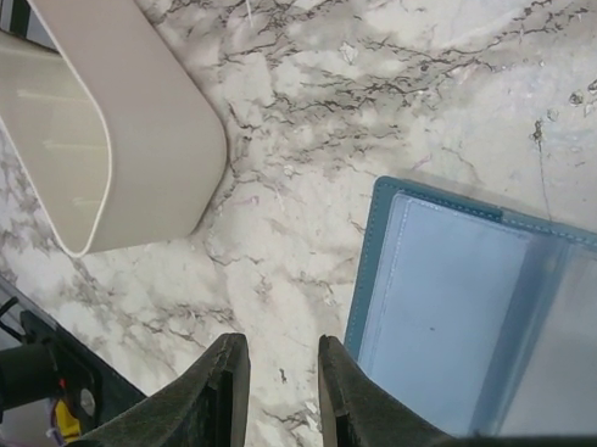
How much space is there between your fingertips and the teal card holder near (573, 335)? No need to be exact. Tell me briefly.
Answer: Looks like 0.11 m.
